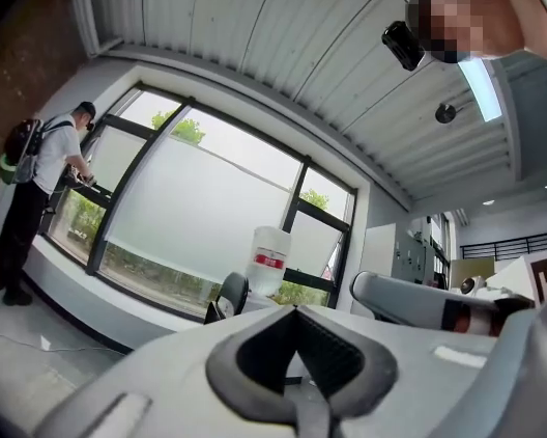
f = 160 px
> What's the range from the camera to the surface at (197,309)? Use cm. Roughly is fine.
129
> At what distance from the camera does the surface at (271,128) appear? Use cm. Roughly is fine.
168
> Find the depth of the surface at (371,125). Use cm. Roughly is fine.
140
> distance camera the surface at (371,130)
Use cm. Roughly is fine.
146
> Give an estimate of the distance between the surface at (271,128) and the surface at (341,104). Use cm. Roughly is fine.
81
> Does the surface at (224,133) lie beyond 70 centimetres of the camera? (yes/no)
yes
